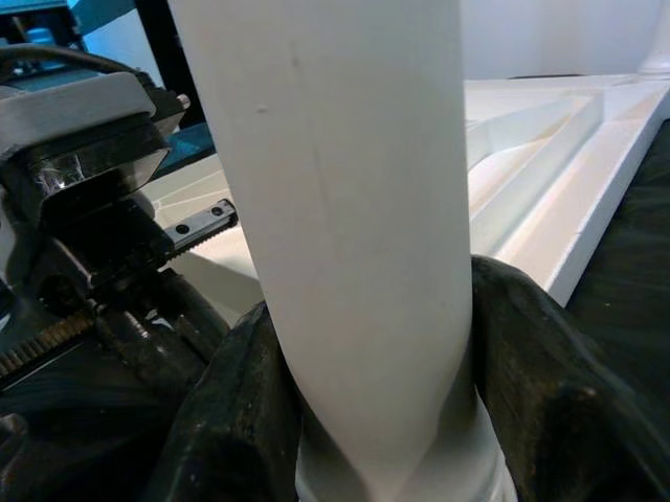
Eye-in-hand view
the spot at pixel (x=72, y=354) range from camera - 12.9 centimeters.
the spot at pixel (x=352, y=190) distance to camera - 5.7 centimeters.
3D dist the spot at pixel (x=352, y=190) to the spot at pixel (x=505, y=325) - 3.2 centimeters.
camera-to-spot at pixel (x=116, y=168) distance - 10.2 centimeters.
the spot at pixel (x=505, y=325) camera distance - 6.5 centimeters.
